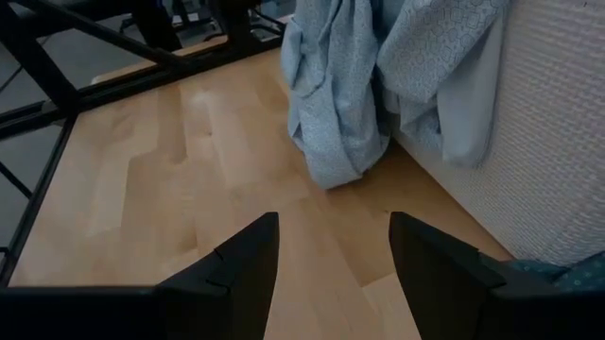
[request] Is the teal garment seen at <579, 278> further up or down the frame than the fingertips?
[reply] down
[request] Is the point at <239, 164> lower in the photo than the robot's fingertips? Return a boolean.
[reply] false
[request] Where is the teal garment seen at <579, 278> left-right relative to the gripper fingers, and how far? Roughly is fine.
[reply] right 0.16 metres
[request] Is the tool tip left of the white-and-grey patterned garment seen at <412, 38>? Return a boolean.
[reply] true
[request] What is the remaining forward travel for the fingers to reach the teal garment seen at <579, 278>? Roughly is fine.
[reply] 0.06 metres
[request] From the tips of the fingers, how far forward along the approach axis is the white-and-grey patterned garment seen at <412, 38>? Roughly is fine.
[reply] 0.12 metres
